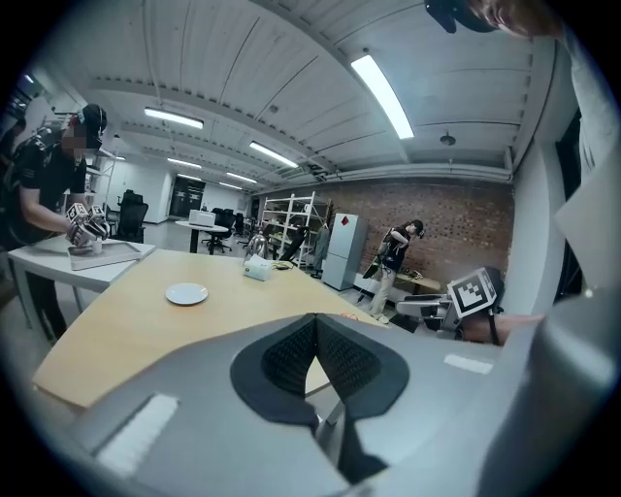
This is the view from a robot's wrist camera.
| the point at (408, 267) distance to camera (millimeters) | 2397 |
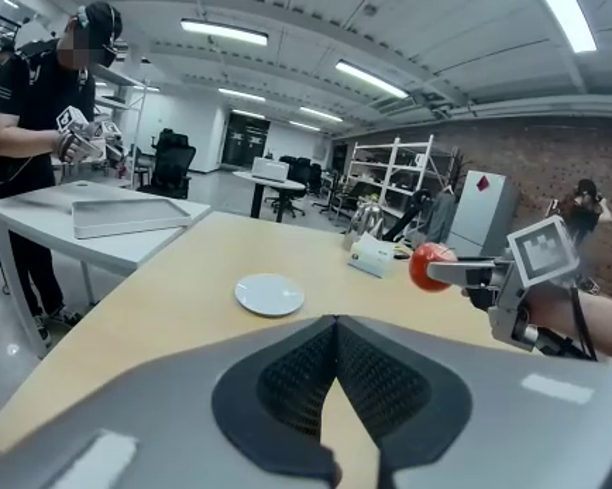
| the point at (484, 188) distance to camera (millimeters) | 1902 |
